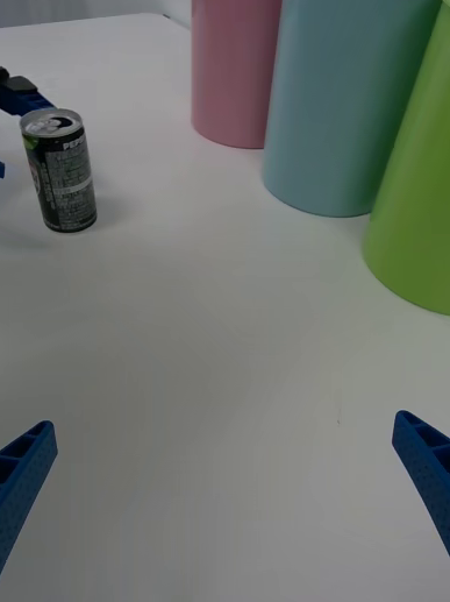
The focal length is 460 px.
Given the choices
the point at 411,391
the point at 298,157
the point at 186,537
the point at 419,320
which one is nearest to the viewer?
the point at 186,537

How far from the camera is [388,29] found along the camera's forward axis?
0.354 meters

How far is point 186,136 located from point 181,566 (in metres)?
0.493

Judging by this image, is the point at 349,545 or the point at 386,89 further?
the point at 386,89

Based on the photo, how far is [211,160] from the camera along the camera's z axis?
0.554 metres

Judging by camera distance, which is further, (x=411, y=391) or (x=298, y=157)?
(x=298, y=157)

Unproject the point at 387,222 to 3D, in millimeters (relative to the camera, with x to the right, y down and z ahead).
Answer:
(140, -67, 394)

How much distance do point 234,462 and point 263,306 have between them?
14.1 centimetres

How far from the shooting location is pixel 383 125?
0.413m

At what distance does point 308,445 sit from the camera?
302 millimetres

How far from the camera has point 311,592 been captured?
23.9 cm

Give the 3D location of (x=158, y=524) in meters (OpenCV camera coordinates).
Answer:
(-0.038, 0.127, 0.259)

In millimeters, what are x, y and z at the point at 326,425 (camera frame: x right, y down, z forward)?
(69, 85, 314)

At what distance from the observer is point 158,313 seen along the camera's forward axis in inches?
14.67

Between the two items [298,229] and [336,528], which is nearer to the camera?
[336,528]

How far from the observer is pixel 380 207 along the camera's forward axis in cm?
40.3

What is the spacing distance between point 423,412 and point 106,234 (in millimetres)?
313

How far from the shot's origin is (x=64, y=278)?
15.34 inches

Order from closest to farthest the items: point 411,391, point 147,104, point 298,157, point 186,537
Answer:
point 186,537 → point 411,391 → point 298,157 → point 147,104

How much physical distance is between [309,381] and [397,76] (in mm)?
262

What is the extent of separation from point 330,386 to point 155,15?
919 mm

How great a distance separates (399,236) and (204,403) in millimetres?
216

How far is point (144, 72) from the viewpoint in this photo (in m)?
0.725
